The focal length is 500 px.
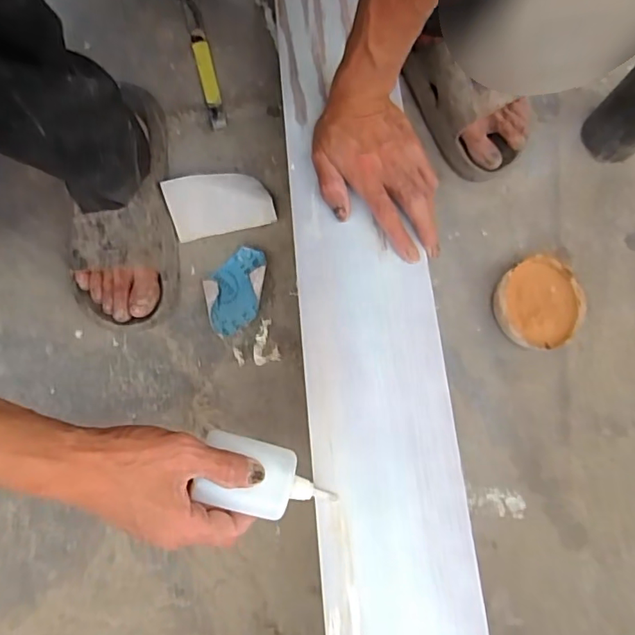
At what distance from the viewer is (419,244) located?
455 millimetres

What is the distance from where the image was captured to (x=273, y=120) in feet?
1.97

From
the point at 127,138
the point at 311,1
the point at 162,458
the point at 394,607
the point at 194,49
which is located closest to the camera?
the point at 162,458

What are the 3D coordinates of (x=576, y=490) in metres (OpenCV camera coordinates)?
(0.277, 0.183, 0.529)

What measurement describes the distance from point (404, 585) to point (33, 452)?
27.0 cm

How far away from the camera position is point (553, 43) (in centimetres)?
86.1

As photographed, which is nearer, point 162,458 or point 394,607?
point 162,458

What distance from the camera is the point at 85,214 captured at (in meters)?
0.51

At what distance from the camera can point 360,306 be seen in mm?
445

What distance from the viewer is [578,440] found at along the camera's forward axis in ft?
1.75

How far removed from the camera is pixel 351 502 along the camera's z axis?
0.39 metres

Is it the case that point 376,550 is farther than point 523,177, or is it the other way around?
point 523,177

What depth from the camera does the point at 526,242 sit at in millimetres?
570

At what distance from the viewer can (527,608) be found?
506mm

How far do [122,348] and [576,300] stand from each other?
0.50 m

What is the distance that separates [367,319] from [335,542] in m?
0.18

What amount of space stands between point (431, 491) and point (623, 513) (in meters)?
0.27

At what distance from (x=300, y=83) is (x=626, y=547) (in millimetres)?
586

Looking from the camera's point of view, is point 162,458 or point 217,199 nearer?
point 162,458

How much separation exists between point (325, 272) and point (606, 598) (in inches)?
17.22

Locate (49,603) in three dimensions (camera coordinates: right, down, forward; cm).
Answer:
(-26.6, 28.6, 52.3)

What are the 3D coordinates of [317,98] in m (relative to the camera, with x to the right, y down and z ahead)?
(0.001, -0.221, 0.505)

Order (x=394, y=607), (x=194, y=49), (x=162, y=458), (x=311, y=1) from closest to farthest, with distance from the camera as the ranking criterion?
1. (x=162, y=458)
2. (x=394, y=607)
3. (x=311, y=1)
4. (x=194, y=49)
